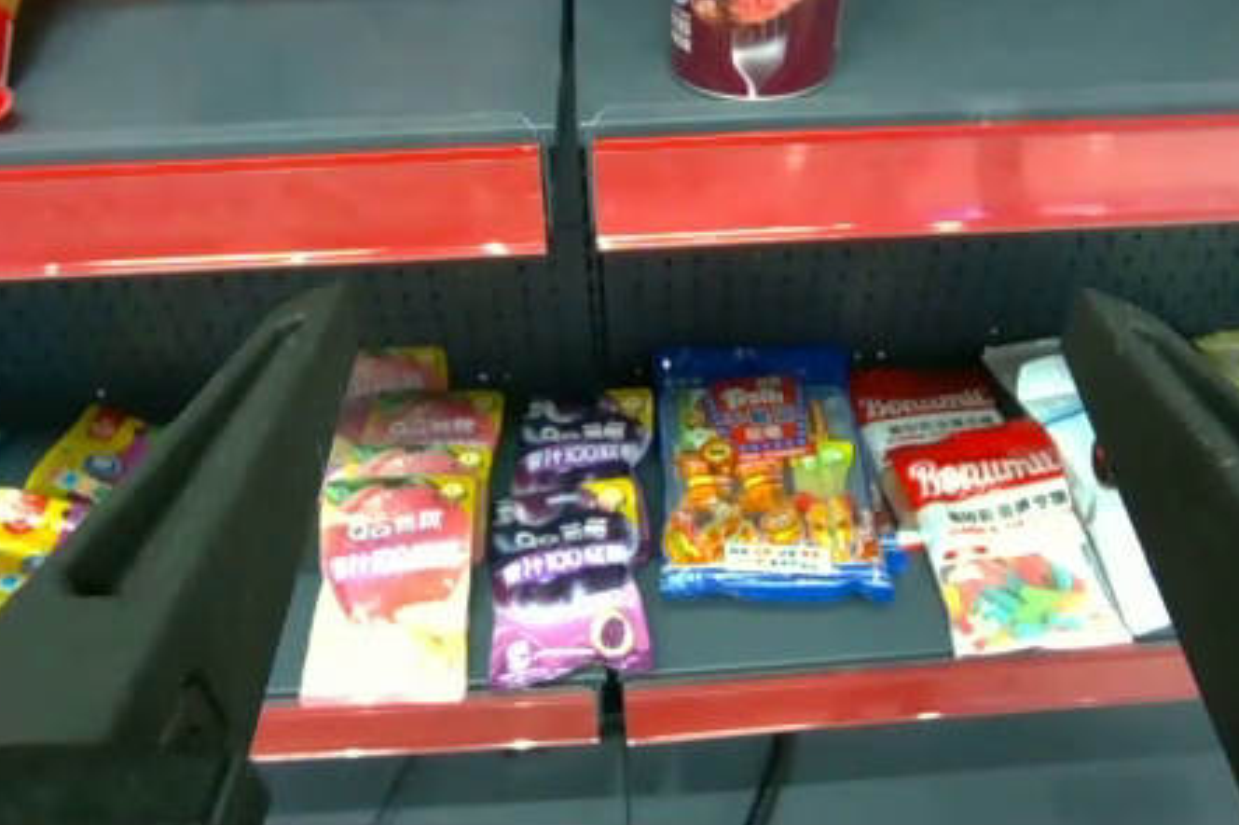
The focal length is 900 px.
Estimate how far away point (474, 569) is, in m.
0.663
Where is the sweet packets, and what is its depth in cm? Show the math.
Pixel: (776, 471)
Edges: (665, 475), (866, 472)
Apparent size = √((866 - 665)² + (475 - 472)²) = 201 px
True size ≈ 15.5 cm
Distance = focal length · true size / apparent size = 900 · 15.5 / 201 = 69.4 cm
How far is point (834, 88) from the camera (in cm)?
33.8
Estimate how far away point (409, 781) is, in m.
0.928
